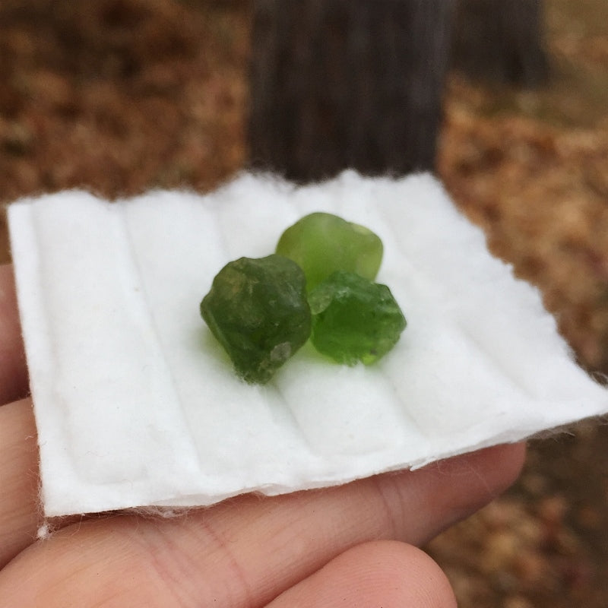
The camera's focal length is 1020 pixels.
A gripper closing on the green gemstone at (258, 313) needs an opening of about 13 mm.
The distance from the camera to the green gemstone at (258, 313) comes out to 121 mm.
